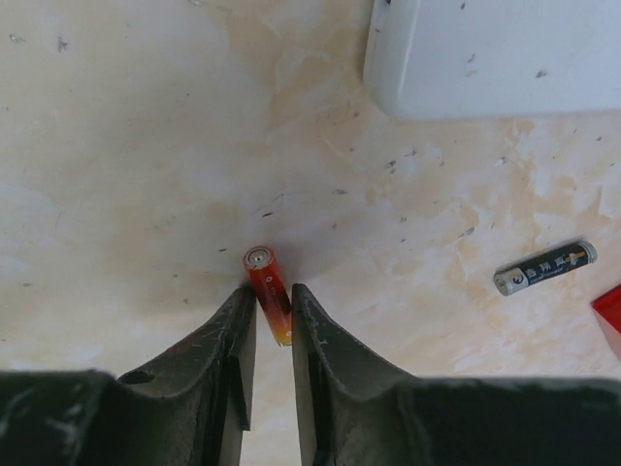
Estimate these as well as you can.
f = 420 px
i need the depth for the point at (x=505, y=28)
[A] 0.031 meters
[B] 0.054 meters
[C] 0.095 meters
C
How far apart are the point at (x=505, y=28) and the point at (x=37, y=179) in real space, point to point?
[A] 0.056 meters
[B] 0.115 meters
B
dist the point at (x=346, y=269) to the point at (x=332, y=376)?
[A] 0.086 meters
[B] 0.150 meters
A
